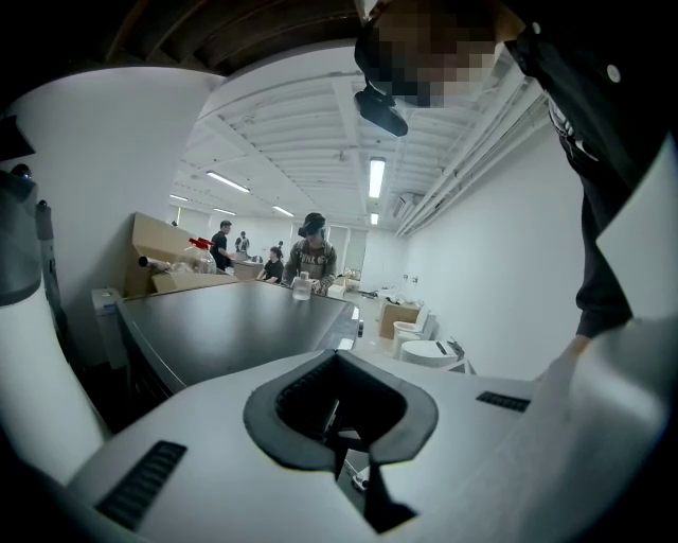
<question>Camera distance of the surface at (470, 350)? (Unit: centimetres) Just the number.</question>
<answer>127.4</answer>
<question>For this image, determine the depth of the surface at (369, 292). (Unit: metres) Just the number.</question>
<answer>4.558</answer>
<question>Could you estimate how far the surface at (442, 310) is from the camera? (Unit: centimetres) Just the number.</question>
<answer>214.6</answer>
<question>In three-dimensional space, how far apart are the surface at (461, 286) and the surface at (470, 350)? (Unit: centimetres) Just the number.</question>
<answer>82.5</answer>
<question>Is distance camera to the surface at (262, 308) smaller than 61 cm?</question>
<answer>Yes</answer>
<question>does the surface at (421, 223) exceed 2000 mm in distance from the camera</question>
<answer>Yes</answer>
